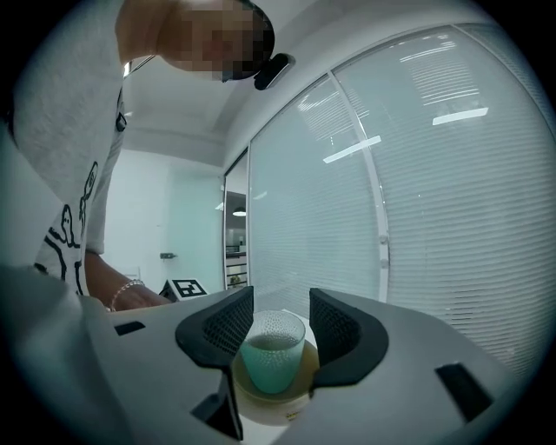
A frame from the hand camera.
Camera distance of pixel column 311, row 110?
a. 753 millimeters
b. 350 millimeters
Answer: a
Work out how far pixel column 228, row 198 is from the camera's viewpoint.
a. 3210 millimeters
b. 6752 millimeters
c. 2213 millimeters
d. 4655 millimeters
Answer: c
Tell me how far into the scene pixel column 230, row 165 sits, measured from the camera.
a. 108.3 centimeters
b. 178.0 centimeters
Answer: b
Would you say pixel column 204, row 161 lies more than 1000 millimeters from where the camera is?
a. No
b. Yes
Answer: b
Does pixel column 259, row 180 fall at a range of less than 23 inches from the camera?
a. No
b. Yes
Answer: a
